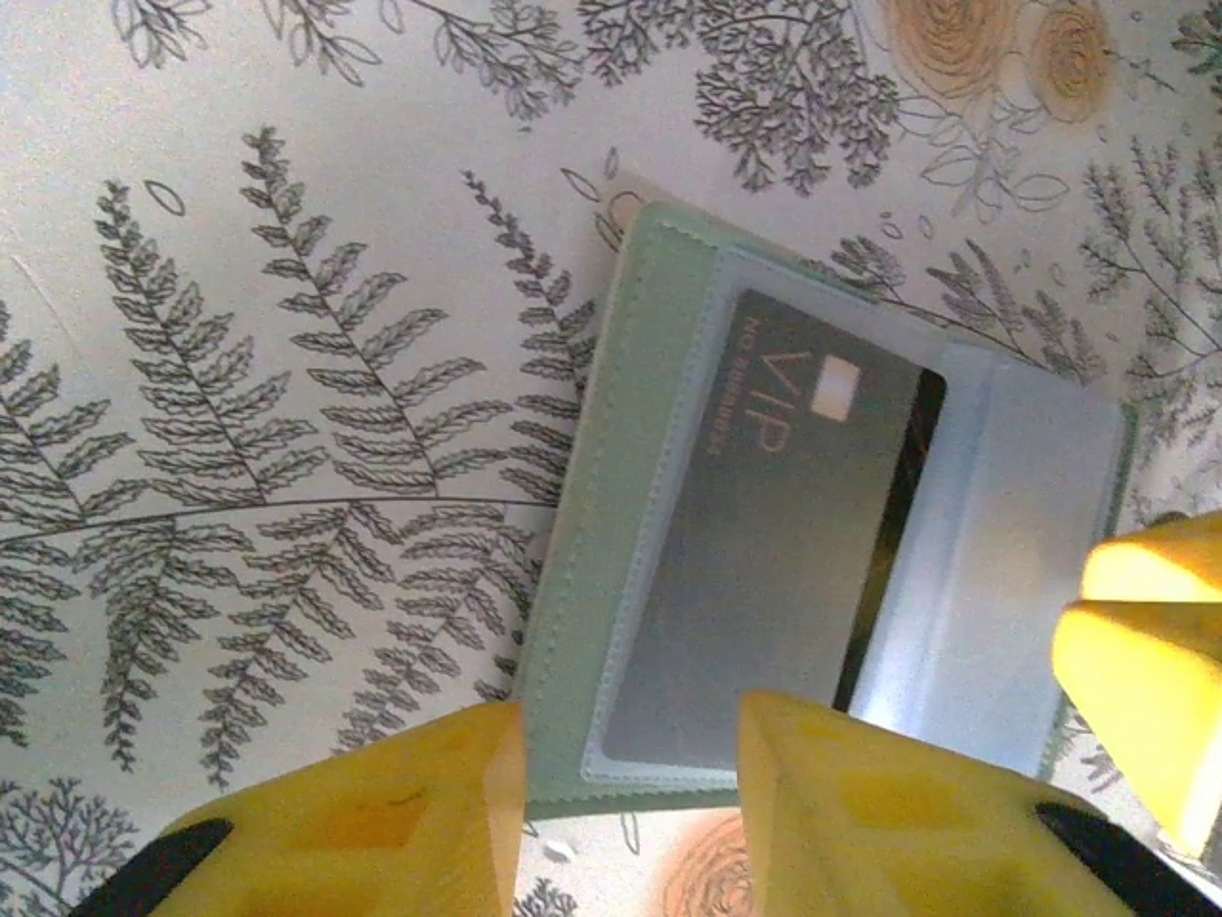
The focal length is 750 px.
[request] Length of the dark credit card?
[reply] Approx. 3 in.
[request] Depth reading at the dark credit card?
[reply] Approx. 6 in.
